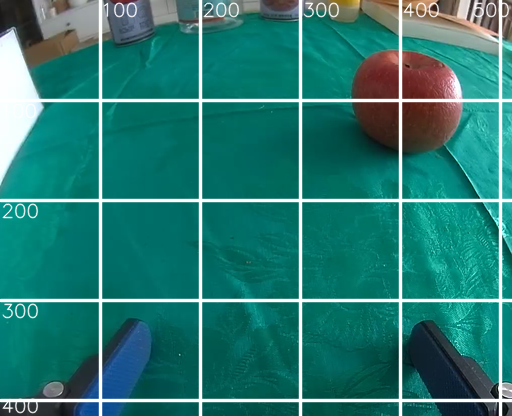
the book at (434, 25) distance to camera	13 inches
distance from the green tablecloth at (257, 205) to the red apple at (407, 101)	4 inches
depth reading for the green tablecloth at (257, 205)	6 inches
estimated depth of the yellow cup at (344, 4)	14 inches
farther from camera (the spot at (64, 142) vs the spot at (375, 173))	the spot at (64, 142)
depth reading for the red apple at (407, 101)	5 inches
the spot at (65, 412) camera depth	2 inches
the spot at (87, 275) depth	5 inches
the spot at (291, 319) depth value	4 inches
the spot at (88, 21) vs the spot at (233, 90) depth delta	70 inches
